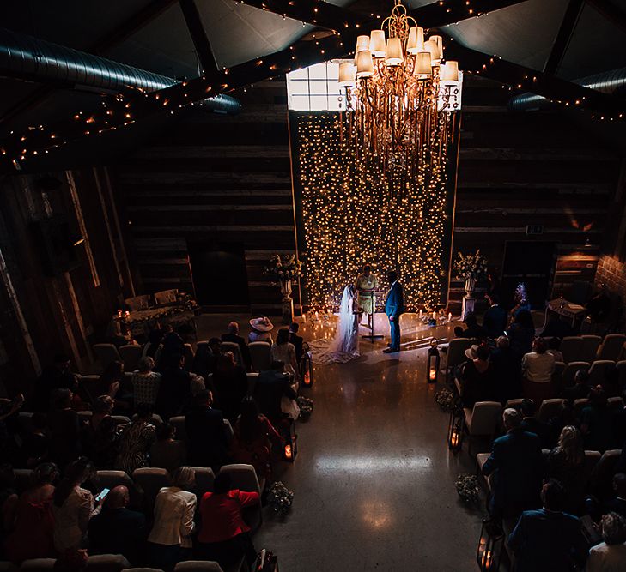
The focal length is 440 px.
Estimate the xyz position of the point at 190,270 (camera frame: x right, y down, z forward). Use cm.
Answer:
(-300, -38, 1065)

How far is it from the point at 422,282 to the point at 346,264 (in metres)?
1.85

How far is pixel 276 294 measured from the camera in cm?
1064

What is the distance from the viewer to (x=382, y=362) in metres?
8.40

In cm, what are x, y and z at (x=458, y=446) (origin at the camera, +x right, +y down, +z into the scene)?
(197, 218, 592)

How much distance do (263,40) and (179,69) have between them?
1633 millimetres

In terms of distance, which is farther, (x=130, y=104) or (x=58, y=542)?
(x=130, y=104)

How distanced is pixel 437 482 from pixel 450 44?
17.8ft

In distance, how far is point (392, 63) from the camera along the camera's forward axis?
3.93 metres

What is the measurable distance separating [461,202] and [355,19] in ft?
18.3

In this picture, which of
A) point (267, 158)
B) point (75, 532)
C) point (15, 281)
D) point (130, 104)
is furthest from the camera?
point (267, 158)

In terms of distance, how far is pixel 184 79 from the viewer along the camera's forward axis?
6383 mm

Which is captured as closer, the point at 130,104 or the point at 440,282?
the point at 130,104

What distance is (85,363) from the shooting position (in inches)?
339

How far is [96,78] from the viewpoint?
446cm

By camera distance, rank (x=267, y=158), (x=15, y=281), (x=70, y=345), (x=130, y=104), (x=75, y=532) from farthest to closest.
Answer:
(x=267, y=158), (x=70, y=345), (x=15, y=281), (x=130, y=104), (x=75, y=532)

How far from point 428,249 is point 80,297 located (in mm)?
7523

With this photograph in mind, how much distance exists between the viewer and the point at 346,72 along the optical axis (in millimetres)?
4402

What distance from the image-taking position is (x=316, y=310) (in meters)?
10.7

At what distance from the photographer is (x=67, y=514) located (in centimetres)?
374

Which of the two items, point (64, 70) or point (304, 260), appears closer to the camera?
point (64, 70)

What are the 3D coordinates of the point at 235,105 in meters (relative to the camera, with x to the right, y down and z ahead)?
(-1.54, -3.62, 8.73)

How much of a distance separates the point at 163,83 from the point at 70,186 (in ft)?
12.5
